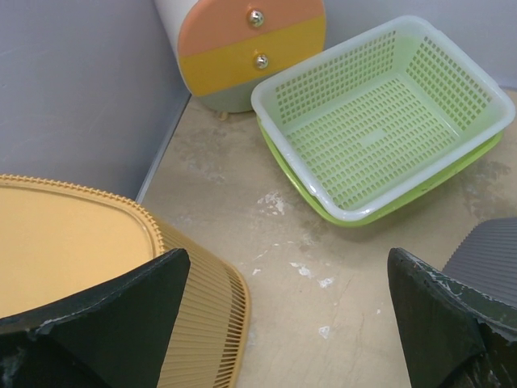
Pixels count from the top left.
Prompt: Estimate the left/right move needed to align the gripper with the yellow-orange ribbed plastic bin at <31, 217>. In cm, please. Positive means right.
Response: -18.7

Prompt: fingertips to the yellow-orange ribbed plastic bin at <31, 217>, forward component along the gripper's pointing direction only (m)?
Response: 0.071

